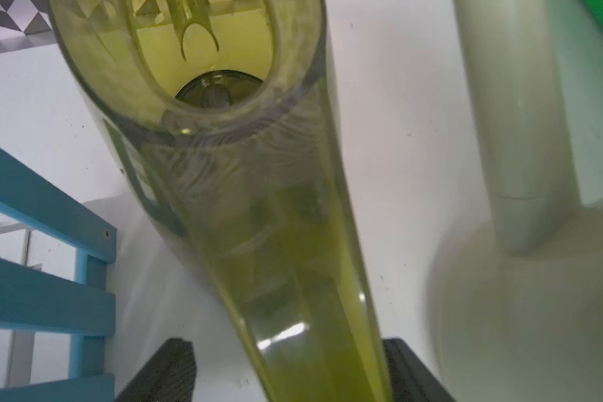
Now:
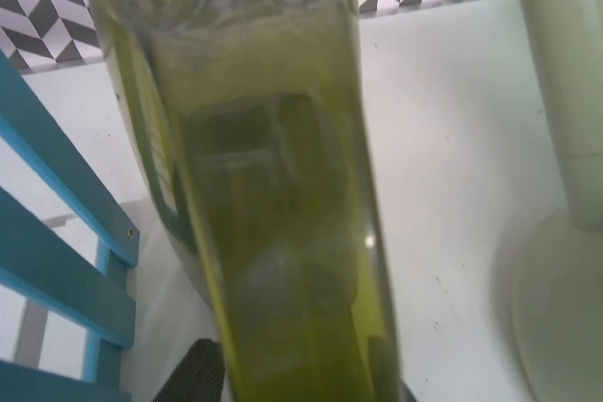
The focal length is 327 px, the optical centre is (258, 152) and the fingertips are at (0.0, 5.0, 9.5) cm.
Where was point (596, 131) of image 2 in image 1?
[517, 179]
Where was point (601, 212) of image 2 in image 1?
[517, 242]
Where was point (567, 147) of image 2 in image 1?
[494, 185]
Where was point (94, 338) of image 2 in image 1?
[77, 339]
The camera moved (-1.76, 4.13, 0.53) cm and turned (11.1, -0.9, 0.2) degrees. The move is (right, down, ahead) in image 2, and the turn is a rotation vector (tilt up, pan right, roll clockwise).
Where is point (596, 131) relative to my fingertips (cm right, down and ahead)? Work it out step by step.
Same point in image 1: (517, 179)
Lens distortion: small
Without the rotation = (517, 179) rotated by (-11.1, 0.9, -0.2) degrees = (535, 244)
Disparity in y = 244 − 131 = 113 px
Pixels from centre = 244 − 152 = 92 px
Depth = (focal length × move down − pixels from centre × move ahead) ÷ disparity = (327 × 4.13 − 92 × 0.53) ÷ 113 = (1350.51 − 48.76) ÷ 113 = 1301.75 ÷ 113 = 11.5 cm
Right of the camera = (x − centre x) × depth ÷ focal length = (596 − 258) × 11.5 ÷ 327 = 11.9 cm
Down from the camera = (y − centre y) × depth ÷ focal length = (131 − 152) × 11.5 ÷ 327 = -0.7 cm
Offset = (right, down, depth) − fingertips = (11.9, -0.7, 11.5) − (0.0, 5.0, 9.5) = (11.9, -5.7, 2.0) cm
Would closing now pinch that exact spot? no
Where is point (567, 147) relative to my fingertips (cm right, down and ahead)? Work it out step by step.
Same point in image 1: (494, 185)
Lens distortion: small
Without the rotation = (494, 185) rotated by (-11.1, 0.9, -0.2) degrees = (512, 251)
Disparity in y = 251 − 147 = 104 px
Pixels from centre = 251 − 152 = 99 px
Depth = (focal length × move down − pixels from centre × move ahead) ÷ disparity = (327 × 4.13 − 99 × 0.53) ÷ 104 = (1350.51 − 52.47) ÷ 104 = 1298.04 ÷ 104 = 12.5 cm
Right of the camera = (x − centre x) × depth ÷ focal length = (567 − 258) × 12.5 ÷ 327 = 11.8 cm
Down from the camera = (y − centre y) × depth ÷ focal length = (147 − 152) × 12.5 ÷ 327 = -0.2 cm
Offset = (right, down, depth) − fingertips = (11.8, -0.2, 12.5) − (0.0, 5.0, 9.5) = (11.8, -5.2, 3.0) cm
Would closing now pinch that exact spot? no
